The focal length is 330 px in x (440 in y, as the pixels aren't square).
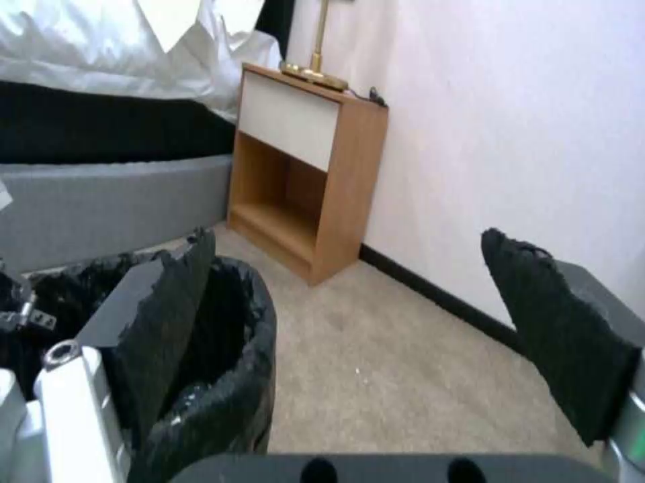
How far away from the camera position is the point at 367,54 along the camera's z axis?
116.6 cm

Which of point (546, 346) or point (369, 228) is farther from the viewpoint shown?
point (369, 228)

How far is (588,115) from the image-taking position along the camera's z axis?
84.7cm

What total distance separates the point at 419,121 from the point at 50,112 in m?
1.002

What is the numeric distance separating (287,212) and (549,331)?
119.4 centimetres

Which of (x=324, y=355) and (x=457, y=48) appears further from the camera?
(x=457, y=48)

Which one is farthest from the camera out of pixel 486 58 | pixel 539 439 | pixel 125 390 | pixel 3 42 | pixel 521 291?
pixel 486 58

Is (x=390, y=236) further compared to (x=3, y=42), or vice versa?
(x=390, y=236)

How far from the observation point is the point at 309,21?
1.244m

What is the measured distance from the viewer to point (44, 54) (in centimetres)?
66.0

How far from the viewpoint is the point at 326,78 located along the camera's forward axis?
3.228 feet

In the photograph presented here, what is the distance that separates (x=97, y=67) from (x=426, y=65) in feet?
3.013

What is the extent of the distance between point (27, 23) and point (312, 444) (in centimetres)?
80.5

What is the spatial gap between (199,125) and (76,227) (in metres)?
0.415

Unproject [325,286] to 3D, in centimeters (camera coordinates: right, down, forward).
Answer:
(0.6, 10.5, 103.8)

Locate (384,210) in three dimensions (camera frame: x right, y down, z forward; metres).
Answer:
(0.224, -0.087, 1.200)

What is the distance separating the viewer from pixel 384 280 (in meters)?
1.176

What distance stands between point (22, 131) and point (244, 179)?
0.604 meters

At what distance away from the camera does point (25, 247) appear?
0.724 meters

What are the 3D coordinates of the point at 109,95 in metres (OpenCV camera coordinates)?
(-0.527, -0.272, 0.798)

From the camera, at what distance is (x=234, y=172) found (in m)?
1.133

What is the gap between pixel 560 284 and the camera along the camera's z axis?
0.087m

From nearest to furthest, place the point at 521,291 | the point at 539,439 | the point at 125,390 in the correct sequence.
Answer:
the point at 125,390 < the point at 521,291 < the point at 539,439
